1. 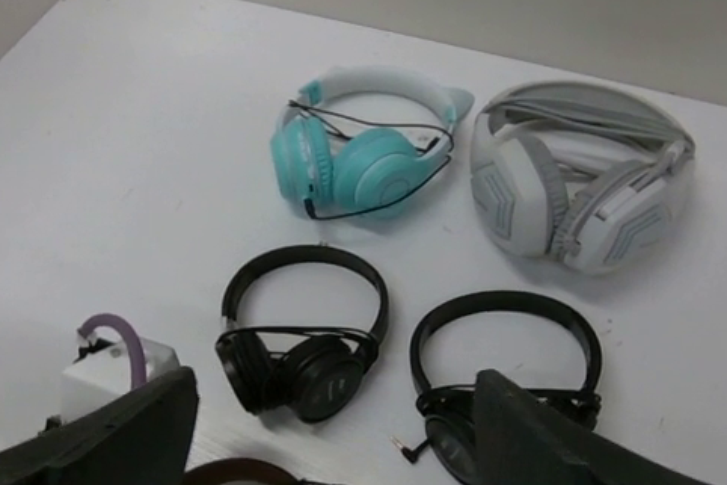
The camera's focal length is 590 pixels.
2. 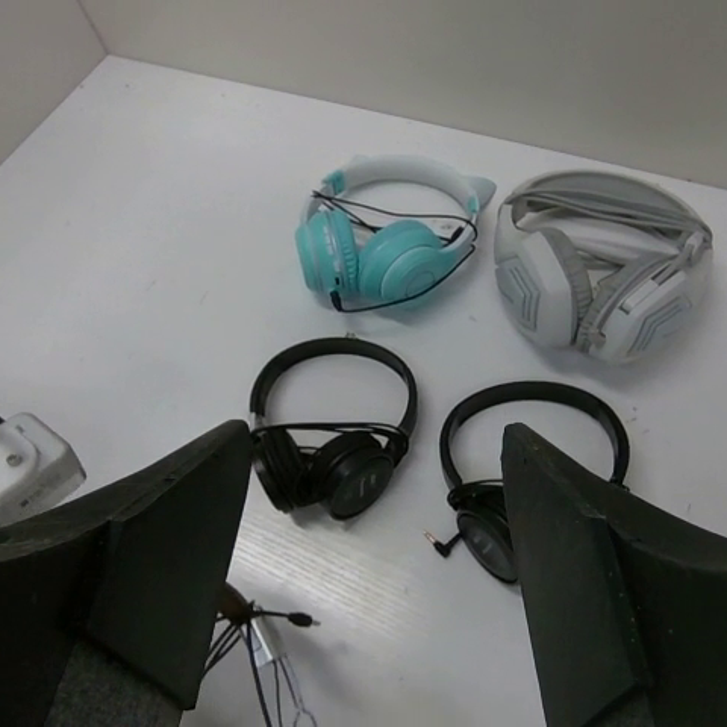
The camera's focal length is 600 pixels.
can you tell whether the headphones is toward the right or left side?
right
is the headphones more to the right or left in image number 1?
right
